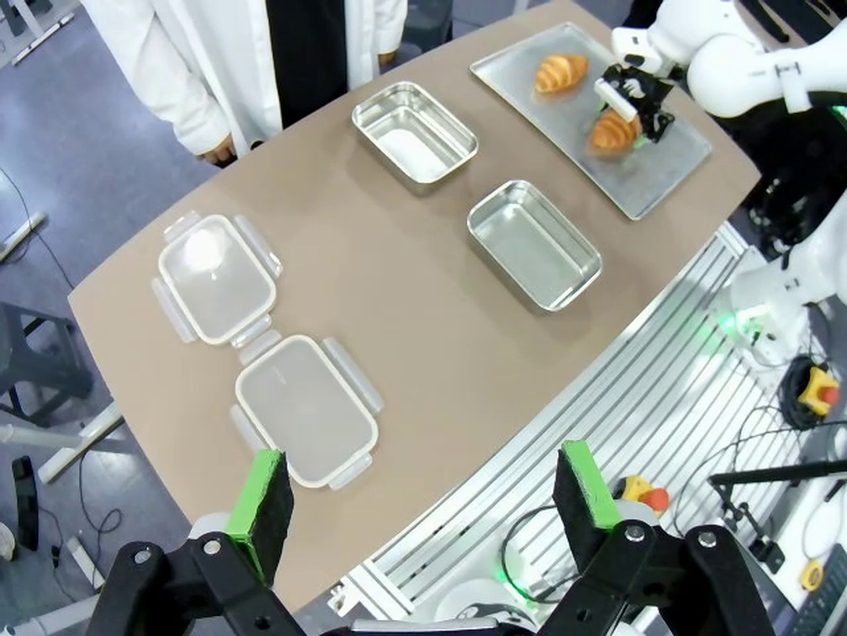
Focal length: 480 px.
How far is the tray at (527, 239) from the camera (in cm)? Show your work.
Physical size ≈ 18.9 cm
Opposite edges: (486, 198), (580, 292)
Size in the image = √((580 - 486)² + (292 - 198)²) = 133 px
Depth = focal length · physical size / size in the image = 480 · 18.9 / 133 = 68.2 cm
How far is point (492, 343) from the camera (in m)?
0.657
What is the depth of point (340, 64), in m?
0.798
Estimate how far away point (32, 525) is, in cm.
121.6
